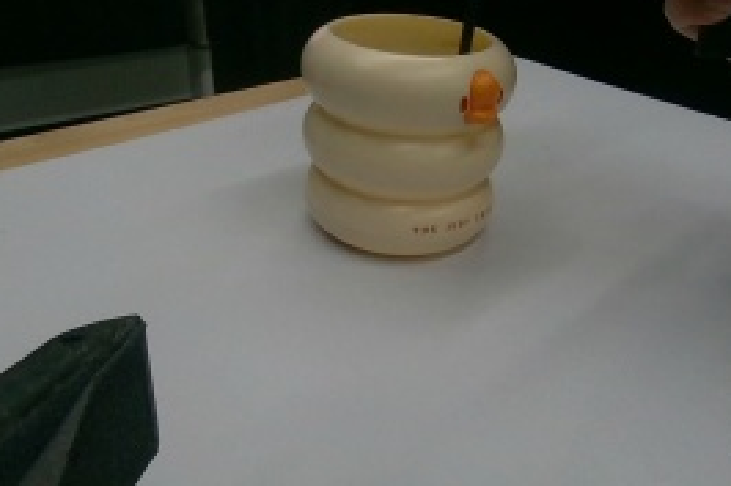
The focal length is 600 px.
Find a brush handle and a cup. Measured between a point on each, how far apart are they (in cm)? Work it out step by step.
Brush handle: at (726, 42), depth ~ 25.9 cm
Cup: at (402, 124), depth ~ 26.2 cm
Offset across the image ~ 14.6 cm
Depth offset = 26.2 - 25.9 = 0.3 cm
Straight-line distance = sqrt(offset across the image**2 + depth offset**2) = sqrt(14.6**2 + 0.3**2) = 14.6 cm
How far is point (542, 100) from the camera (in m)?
0.541
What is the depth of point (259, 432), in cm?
21.4
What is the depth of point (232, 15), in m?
2.033
